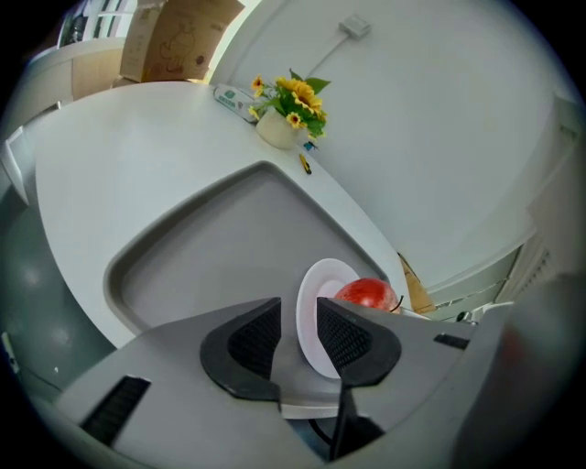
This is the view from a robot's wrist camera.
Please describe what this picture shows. A gripper with black fingers is positioned over a white plate beside a red, apple-like object on a grey tray, which rests on a white table with a pot of yellow flowers and a cardboard box farther back.
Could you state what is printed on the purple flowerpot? The flowerpot is cream-coloured, not purple.
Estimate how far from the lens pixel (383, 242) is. 53.0 cm
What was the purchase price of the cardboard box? That cannot be determined from the photo.
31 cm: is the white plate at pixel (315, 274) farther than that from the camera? no
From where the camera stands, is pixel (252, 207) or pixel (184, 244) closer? pixel (184, 244)
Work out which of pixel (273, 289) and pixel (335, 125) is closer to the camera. pixel (273, 289)
